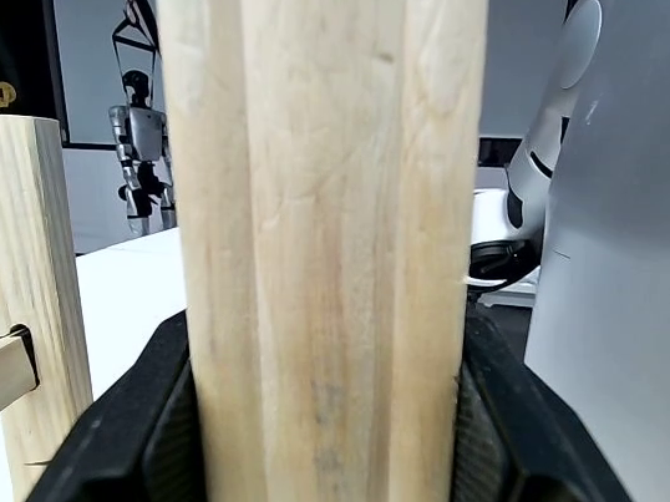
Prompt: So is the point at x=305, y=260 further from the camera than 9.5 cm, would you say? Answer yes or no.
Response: no

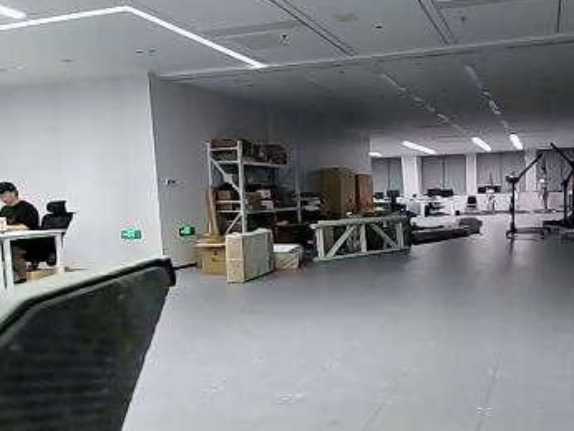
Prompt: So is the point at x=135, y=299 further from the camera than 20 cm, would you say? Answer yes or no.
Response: no

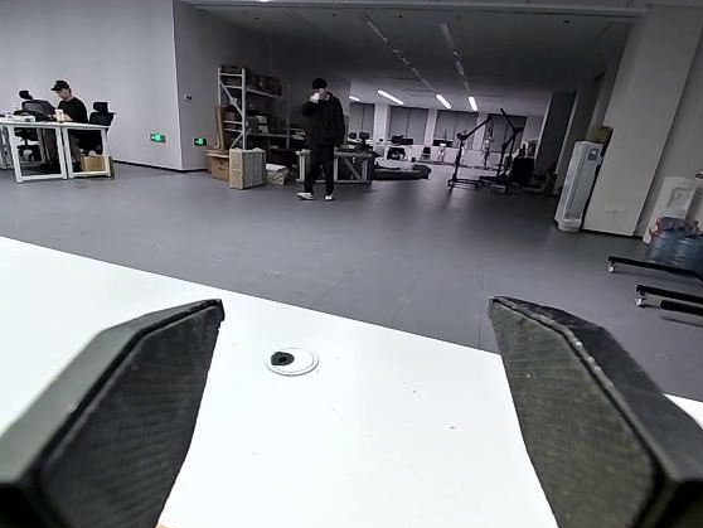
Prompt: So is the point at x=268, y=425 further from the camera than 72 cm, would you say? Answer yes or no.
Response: no

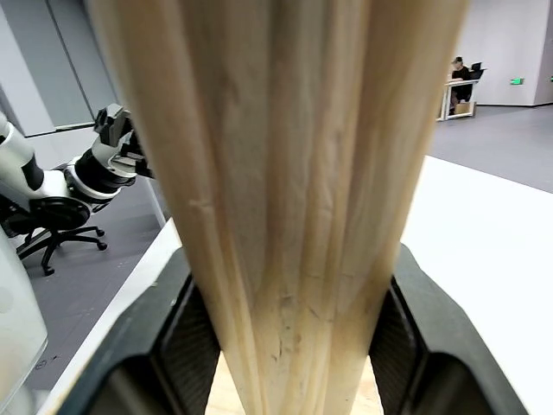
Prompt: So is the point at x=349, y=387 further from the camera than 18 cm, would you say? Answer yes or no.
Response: no

